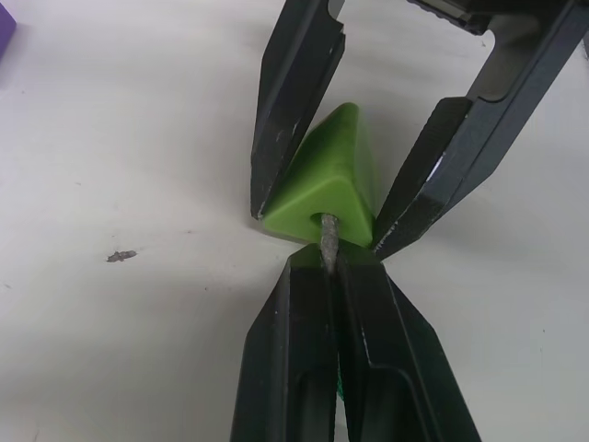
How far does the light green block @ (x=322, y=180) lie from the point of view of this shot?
3.5 in

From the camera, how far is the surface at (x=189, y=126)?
4.5 in

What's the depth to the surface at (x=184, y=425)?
3.2 in

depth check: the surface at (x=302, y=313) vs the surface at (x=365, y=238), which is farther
The surface at (x=365, y=238)

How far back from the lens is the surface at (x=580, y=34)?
3.0 in

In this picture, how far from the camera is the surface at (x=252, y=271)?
3.9 in

